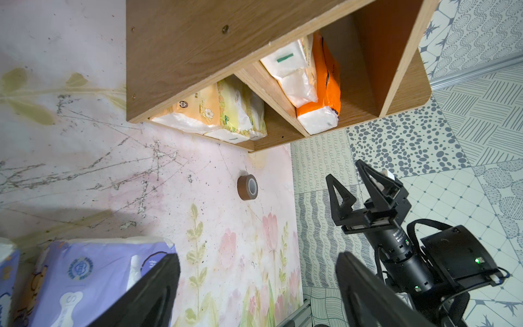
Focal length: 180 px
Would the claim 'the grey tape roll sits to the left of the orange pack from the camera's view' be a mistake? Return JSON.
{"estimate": "no"}
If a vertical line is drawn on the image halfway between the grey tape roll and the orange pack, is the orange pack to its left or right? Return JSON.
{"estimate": "right"}
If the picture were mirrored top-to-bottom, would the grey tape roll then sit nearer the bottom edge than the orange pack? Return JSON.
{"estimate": "no"}
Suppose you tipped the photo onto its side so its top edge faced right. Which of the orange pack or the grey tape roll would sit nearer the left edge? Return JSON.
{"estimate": "the grey tape roll"}
